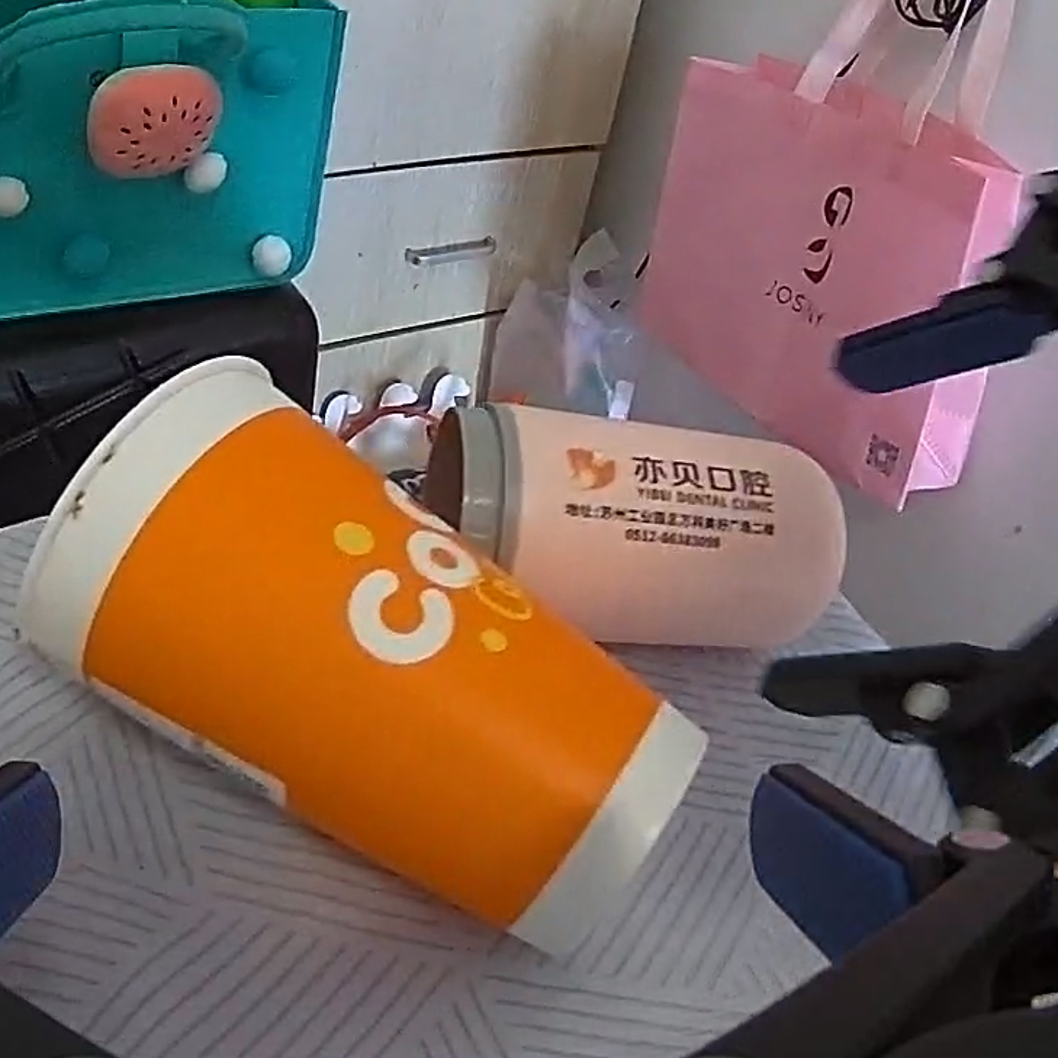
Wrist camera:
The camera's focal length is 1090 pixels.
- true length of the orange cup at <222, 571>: 13.8 cm
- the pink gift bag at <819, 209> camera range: 75.1 cm
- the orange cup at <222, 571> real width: 6.6 cm
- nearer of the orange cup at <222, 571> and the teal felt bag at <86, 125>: the orange cup
